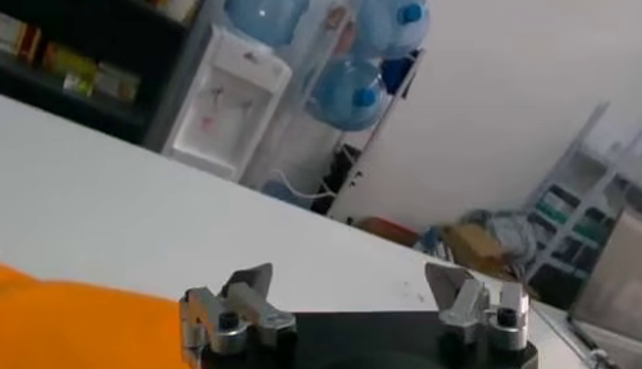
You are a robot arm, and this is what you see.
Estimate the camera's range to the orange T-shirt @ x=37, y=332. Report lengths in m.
About 0.260 m.
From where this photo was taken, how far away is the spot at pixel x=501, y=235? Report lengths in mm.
About 2351 mm.
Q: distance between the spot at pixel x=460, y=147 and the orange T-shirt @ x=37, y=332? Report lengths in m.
About 2.165 m.
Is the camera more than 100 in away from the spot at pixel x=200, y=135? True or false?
False.
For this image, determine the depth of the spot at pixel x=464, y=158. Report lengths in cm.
About 224.2 cm.
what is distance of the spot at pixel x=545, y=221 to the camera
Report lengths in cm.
About 251.8 cm.
